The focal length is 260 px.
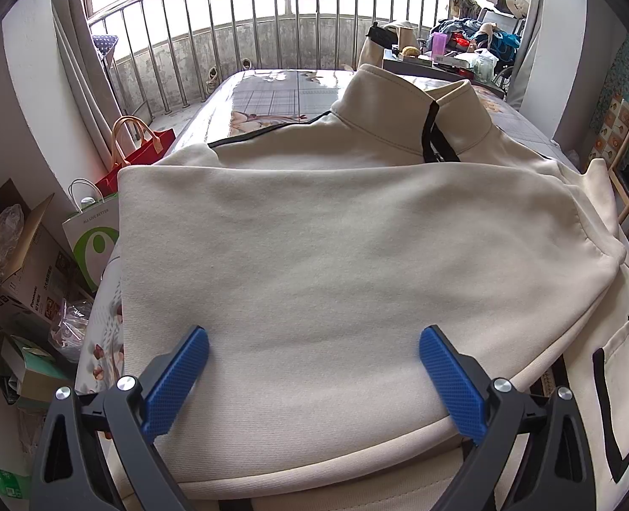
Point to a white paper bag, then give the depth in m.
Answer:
(92, 236), 0.542 m

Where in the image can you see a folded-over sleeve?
[332, 245]

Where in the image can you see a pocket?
(620, 397)

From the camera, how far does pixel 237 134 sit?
0.236m

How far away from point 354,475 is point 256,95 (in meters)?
0.401

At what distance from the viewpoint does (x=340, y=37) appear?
145.7 cm

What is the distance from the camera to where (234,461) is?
7.2 cm

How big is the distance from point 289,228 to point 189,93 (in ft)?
6.672

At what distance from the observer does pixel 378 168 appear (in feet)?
0.567

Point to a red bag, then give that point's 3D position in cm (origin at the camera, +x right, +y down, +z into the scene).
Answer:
(141, 152), at (-62.4, -37.7, 73.7)

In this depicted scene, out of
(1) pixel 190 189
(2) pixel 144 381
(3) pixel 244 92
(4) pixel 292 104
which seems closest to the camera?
(2) pixel 144 381

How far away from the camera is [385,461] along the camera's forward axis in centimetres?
7.1

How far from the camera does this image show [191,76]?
1.410m

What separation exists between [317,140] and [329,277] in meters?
0.129

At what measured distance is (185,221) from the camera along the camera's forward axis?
13.2cm

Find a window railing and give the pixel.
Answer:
(268, 29)

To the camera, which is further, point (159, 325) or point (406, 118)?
point (406, 118)

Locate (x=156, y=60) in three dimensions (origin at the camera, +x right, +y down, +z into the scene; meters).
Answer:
(-1.111, -1.392, 1.192)

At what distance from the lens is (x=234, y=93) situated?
31.9 cm

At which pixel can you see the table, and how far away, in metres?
[268,96], 0.305 metres

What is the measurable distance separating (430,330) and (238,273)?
9.2 cm

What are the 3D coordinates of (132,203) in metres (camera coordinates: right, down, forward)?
(-0.111, -0.032, 0.130)

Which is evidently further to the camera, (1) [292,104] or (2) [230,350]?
(1) [292,104]
